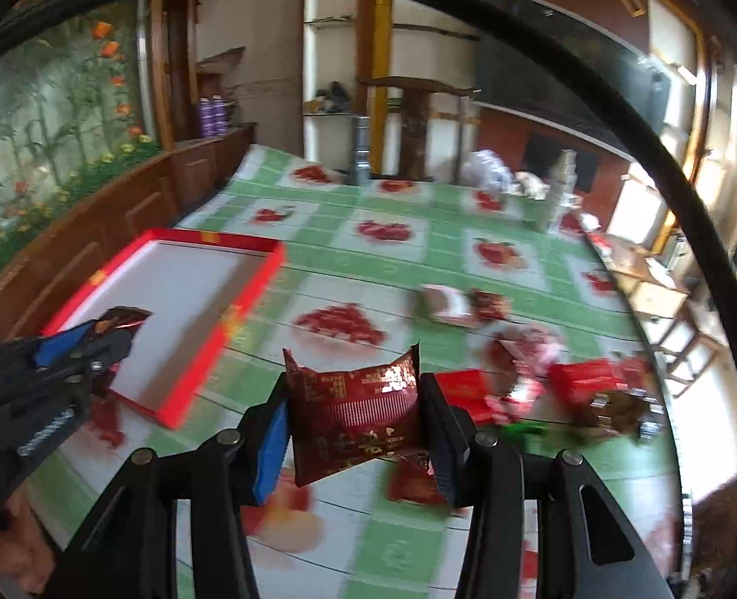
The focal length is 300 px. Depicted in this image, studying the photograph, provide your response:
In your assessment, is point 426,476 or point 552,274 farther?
point 552,274

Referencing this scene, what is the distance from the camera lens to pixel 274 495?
6.97 inches

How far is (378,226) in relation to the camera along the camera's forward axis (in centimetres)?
47.2

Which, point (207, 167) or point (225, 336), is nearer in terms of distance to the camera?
point (225, 336)

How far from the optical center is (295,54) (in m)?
1.214

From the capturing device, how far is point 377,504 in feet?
0.589

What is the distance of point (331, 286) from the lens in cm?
35.3

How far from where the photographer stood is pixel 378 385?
0.098m

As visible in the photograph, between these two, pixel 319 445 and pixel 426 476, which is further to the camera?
pixel 426 476

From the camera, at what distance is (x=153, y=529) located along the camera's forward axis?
1.51 inches

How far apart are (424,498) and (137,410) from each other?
25.1cm

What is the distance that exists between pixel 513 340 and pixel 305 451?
0.258 m

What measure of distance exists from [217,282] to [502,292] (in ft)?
1.179

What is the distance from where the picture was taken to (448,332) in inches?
12.18

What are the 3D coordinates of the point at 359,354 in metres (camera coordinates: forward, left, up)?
(0.282, 0.008, -0.052)

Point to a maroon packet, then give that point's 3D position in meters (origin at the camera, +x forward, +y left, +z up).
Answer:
(354, 414), at (0.091, 0.004, -0.036)

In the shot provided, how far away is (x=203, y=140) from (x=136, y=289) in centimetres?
129.0

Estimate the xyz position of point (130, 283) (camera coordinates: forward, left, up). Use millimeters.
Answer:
(331, 334, 25)
